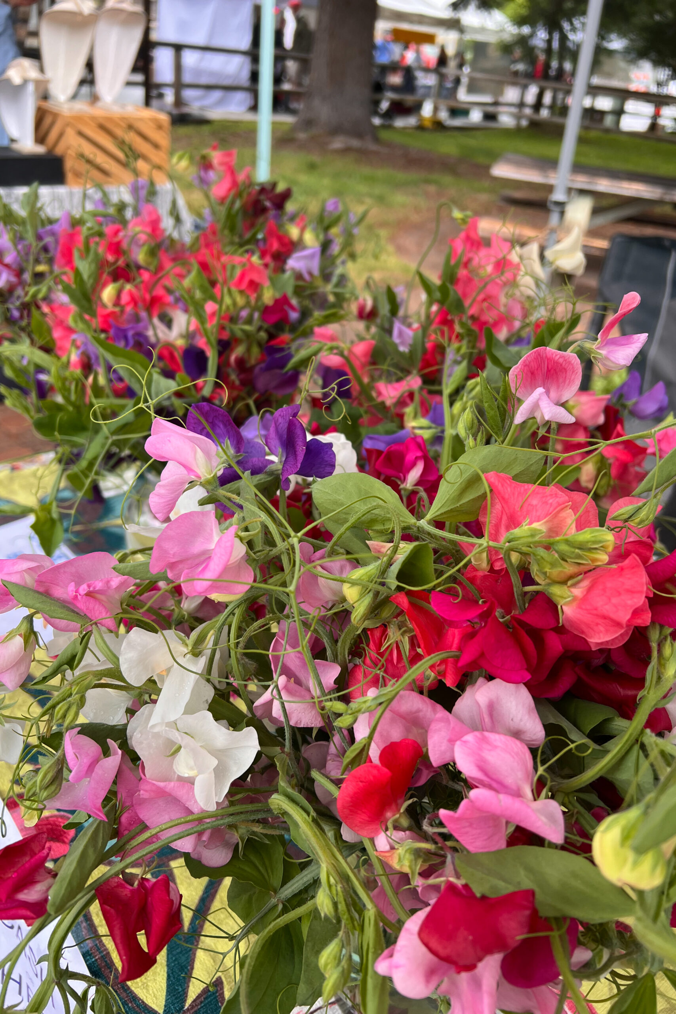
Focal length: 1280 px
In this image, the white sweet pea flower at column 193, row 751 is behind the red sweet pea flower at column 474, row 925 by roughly 7 cm.
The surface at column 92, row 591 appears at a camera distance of 46 cm.
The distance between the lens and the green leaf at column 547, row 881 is 36 cm.
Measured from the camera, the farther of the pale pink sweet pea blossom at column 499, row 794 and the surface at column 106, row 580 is the surface at column 106, row 580.
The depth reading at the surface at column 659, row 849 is 33 cm.
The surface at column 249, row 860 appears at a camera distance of 48 cm.
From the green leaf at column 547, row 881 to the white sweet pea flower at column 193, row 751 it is 13 cm.
